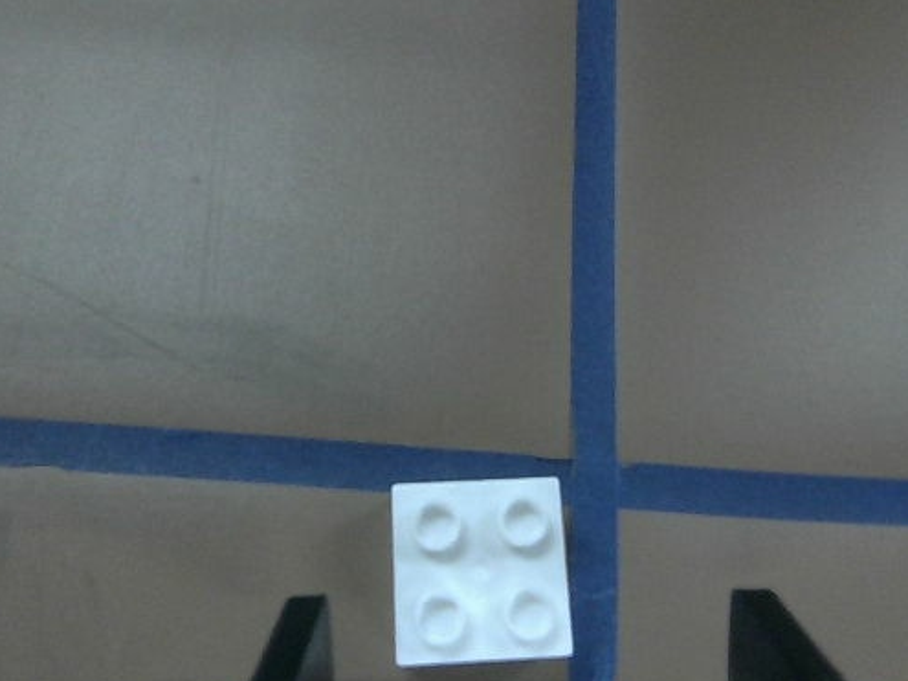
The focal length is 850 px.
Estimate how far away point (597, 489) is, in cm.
18.1
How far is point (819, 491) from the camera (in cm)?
18.5
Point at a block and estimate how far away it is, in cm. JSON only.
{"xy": [479, 547], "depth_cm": 15.8}
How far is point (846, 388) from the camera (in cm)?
19.2
